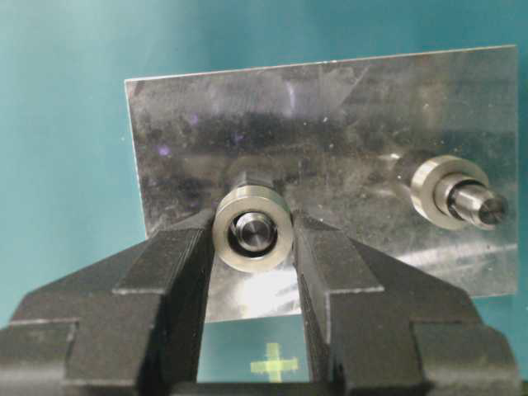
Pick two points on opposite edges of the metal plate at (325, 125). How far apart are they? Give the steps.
True span ≈ 14.7 cm
Edges: (143, 200), (515, 169)
Span in pixels = √((515 - 143)² + (200 - 169)²) = 373 px
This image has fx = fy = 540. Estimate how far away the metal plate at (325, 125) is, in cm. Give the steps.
Distance from the camera = focal length · true span / span in pixels = 540 · 14.7 / 373 = 21.3 cm
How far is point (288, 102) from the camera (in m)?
0.203
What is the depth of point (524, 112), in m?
0.232
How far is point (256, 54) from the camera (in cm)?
22.6
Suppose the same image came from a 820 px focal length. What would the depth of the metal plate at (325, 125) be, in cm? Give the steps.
Distance from the camera = focal length · true span / span in pixels = 820 · 14.7 / 373 = 32.3 cm
